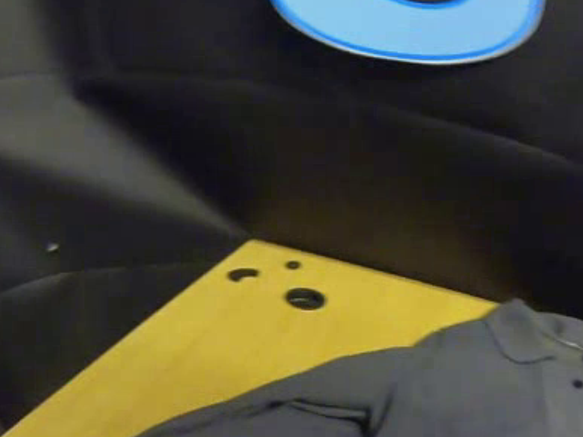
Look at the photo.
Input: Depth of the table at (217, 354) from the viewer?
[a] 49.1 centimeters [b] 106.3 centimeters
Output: [a] 49.1 centimeters
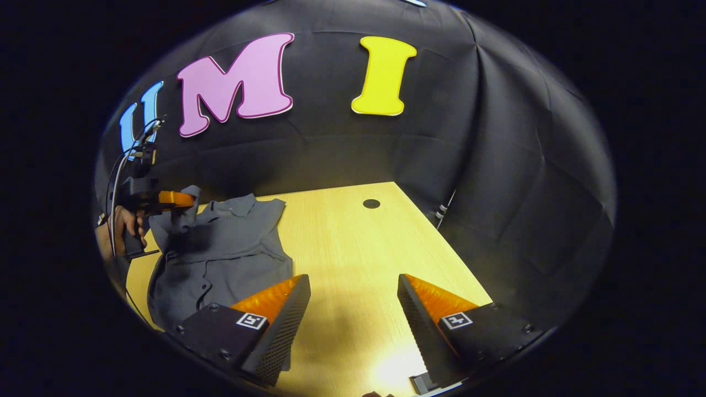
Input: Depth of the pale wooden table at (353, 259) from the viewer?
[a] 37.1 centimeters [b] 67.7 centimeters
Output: [a] 37.1 centimeters
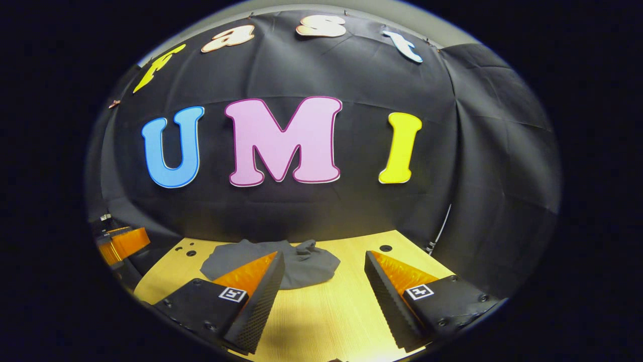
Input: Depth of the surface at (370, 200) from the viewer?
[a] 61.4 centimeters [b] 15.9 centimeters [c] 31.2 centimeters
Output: [a] 61.4 centimeters
